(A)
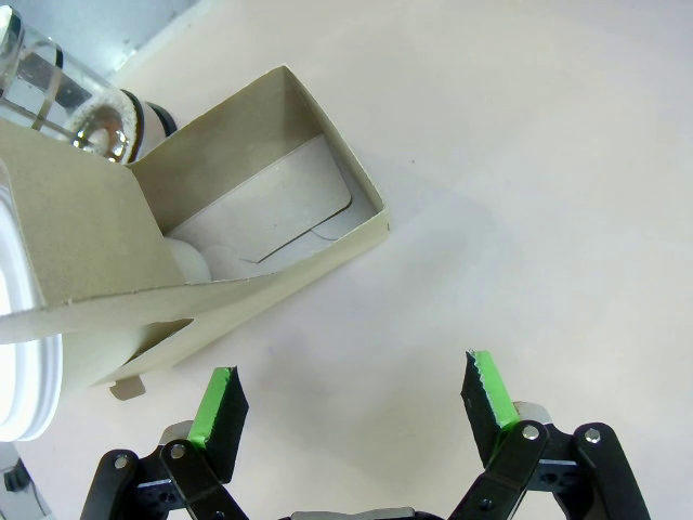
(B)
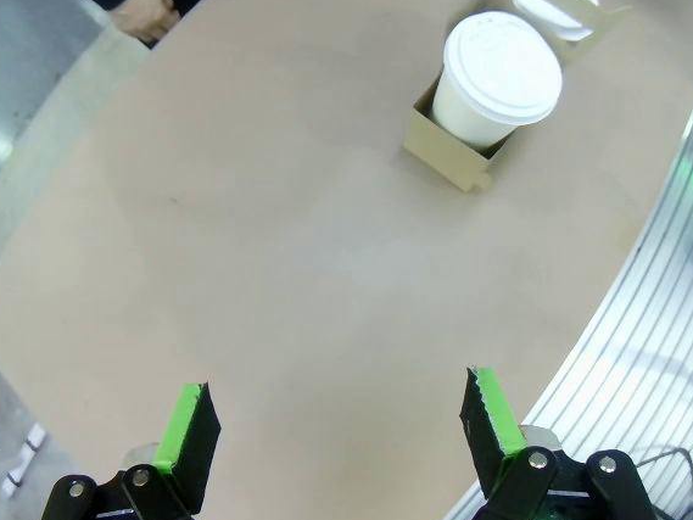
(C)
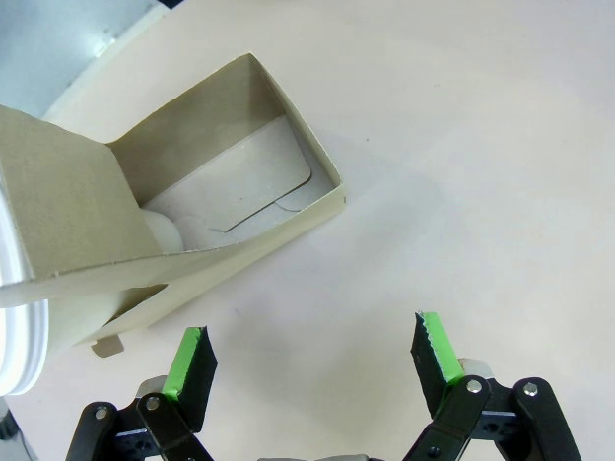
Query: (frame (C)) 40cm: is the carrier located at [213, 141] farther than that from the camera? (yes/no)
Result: No.
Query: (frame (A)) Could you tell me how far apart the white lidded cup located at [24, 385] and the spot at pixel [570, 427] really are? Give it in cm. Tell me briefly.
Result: About 28.5cm.
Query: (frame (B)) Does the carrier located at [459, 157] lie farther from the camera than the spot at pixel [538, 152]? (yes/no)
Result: No.
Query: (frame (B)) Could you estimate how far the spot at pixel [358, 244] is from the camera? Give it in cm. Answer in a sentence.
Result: It's about 44.0cm away.
